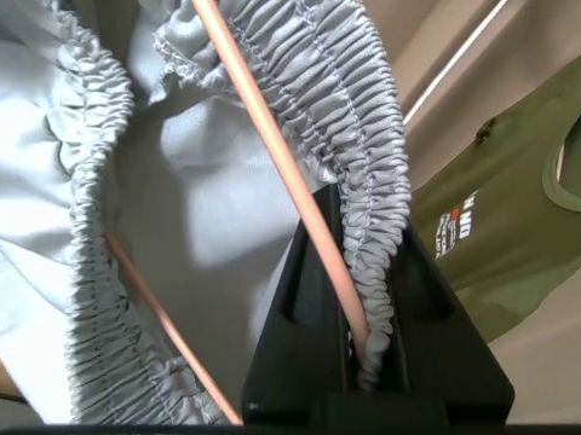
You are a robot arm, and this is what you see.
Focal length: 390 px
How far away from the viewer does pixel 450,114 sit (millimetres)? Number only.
716
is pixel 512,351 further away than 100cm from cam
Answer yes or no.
No
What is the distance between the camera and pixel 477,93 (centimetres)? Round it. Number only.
66
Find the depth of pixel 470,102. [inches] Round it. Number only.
27
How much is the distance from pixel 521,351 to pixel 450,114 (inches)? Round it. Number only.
19
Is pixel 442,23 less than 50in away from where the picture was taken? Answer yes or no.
Yes
